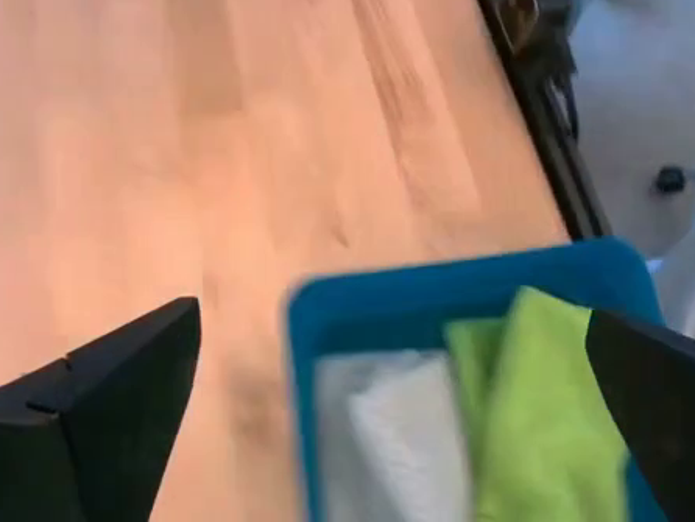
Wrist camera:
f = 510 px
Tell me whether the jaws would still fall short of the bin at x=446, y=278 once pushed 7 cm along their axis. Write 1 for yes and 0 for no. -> 1
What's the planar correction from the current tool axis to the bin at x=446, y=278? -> Right: 4.2 cm, then down: 6.3 cm
